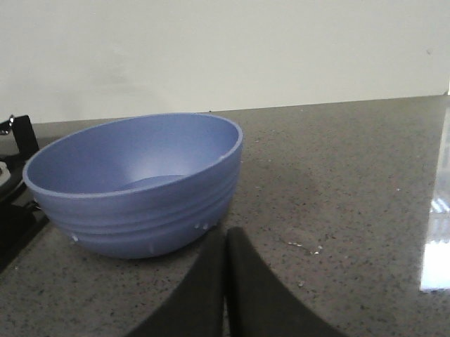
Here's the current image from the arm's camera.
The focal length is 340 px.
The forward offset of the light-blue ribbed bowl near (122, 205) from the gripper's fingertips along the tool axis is 6.3 cm.
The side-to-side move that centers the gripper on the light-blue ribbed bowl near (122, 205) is 5.5 cm left.
